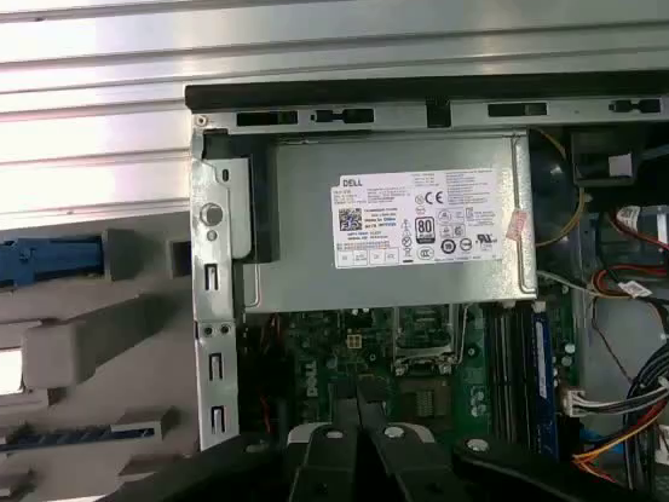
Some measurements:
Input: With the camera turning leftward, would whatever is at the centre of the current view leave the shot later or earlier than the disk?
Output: Earlier.
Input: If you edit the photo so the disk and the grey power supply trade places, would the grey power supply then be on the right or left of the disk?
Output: Left.
